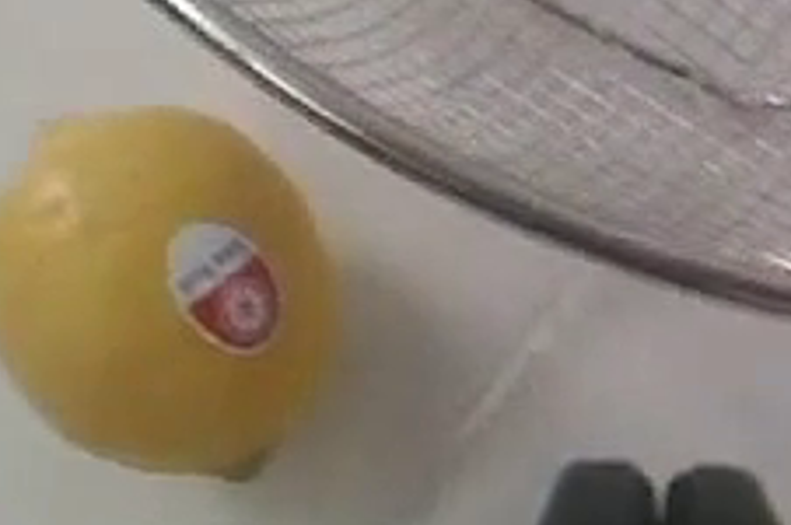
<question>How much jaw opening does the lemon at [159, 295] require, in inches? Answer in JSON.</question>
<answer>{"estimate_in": 2.4}</answer>
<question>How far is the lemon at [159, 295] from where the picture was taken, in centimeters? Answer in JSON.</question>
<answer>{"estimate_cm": 27.1}</answer>
